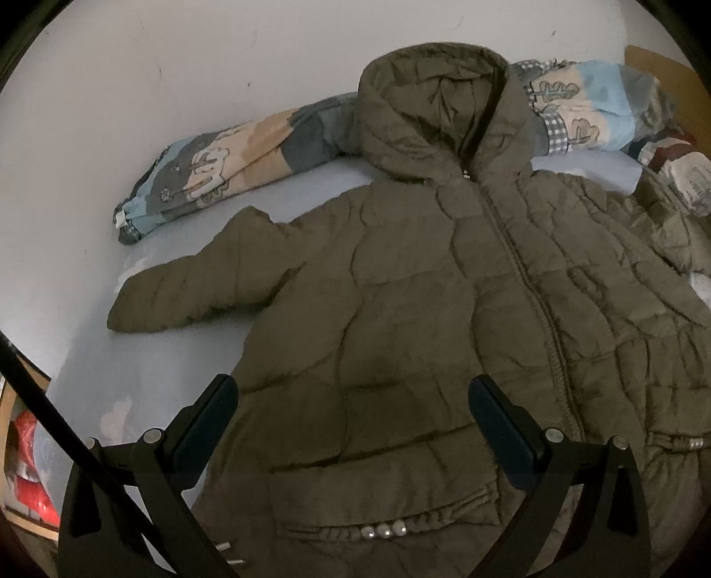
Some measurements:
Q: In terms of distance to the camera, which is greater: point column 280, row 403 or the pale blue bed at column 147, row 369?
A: the pale blue bed at column 147, row 369
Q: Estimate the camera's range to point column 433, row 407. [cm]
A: Its depth is about 15.4 centimetres.
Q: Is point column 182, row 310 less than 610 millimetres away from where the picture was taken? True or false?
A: True
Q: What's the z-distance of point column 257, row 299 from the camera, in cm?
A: Depth: 26.3 centimetres.
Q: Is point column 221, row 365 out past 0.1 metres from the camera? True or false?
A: True
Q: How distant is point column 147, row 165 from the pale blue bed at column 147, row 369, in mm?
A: That's roughly 867 millimetres.
